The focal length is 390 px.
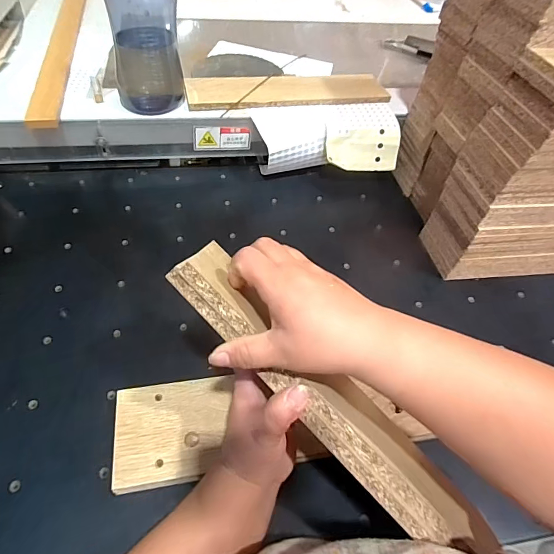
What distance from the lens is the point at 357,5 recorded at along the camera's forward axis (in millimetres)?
966

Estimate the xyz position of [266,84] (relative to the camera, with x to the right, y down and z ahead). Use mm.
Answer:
(-20, -348, 654)

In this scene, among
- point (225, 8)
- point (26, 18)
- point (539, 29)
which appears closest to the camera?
point (539, 29)

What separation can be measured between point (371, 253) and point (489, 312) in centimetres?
17.7

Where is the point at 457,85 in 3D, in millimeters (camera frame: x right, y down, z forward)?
(257, -277, 543)

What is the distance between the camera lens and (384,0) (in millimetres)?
1005

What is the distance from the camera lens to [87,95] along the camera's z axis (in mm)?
586

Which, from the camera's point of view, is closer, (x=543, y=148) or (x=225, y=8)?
(x=543, y=148)

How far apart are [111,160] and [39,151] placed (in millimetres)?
118

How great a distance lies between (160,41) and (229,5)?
48.3cm

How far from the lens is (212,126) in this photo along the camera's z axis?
61.6 cm

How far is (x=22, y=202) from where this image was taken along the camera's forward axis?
0.582 m

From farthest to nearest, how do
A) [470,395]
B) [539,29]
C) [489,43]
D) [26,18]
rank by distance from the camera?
[26,18], [489,43], [539,29], [470,395]

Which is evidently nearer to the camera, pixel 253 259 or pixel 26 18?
pixel 253 259

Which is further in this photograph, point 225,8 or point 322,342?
point 225,8

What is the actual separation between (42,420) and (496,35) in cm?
68.6

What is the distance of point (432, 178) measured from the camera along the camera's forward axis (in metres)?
0.642

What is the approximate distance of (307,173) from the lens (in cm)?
71.8

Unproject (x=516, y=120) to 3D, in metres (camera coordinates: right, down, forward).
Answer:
(0.277, -0.185, 0.453)

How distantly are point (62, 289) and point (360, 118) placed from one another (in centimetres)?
55.1

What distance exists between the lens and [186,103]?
0.615 metres

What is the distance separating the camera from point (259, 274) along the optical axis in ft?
0.936

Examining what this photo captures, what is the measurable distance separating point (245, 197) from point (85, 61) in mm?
395
